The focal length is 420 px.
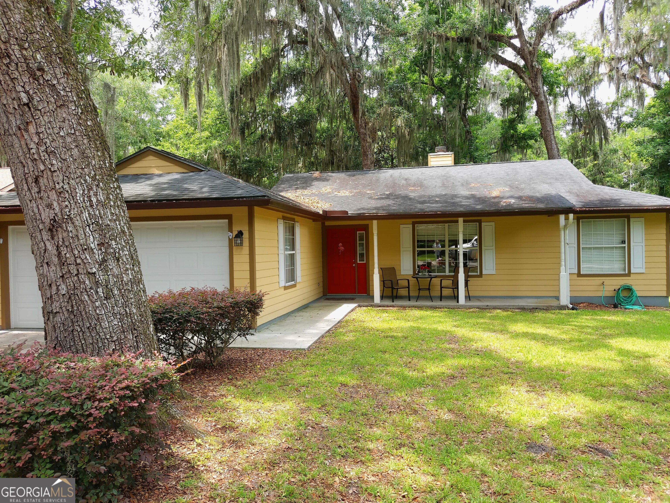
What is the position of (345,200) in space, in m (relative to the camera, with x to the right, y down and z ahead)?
(0.27, -1.32, 10.95)

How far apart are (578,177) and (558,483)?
10.3 m

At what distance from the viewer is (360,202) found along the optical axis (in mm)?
10641

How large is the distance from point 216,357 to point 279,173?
1615 centimetres

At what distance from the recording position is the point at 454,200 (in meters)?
9.96

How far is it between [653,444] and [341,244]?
8.96 metres

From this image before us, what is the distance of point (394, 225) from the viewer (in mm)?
11203

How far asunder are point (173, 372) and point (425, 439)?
1.94 metres

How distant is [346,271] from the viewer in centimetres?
1176

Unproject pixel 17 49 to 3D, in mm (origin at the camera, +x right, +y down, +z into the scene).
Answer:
(-2092, -1332, 2801)

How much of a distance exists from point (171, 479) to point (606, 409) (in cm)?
363

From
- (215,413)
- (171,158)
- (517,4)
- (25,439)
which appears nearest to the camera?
(25,439)

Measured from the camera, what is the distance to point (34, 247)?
293 cm

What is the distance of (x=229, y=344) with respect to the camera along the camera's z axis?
233 inches

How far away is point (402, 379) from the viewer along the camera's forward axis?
4672mm

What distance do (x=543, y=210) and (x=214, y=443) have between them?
8001 millimetres

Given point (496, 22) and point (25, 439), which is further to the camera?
point (496, 22)

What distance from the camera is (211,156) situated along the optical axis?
1886 centimetres

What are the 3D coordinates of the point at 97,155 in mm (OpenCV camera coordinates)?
(-1719, -694, 3070)

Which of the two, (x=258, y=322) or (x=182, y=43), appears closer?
(x=258, y=322)

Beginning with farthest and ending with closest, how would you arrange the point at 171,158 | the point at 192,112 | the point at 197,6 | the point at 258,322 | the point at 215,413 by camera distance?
the point at 192,112, the point at 197,6, the point at 171,158, the point at 258,322, the point at 215,413

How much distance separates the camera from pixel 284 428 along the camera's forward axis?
351 cm

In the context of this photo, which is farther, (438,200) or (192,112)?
(192,112)
